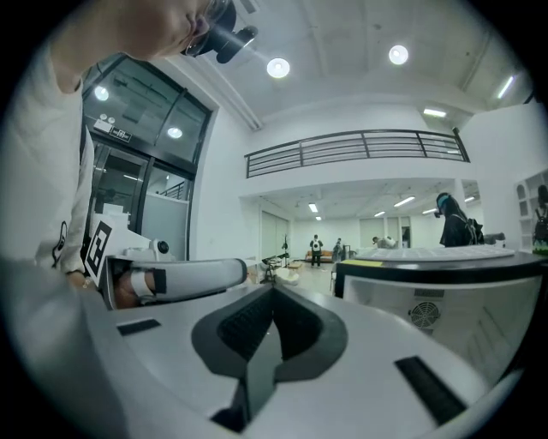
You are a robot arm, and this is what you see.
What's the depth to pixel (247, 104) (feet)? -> Around 9.8 feet.
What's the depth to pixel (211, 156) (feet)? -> Around 8.2 feet.
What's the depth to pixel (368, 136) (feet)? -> Around 7.9 feet.
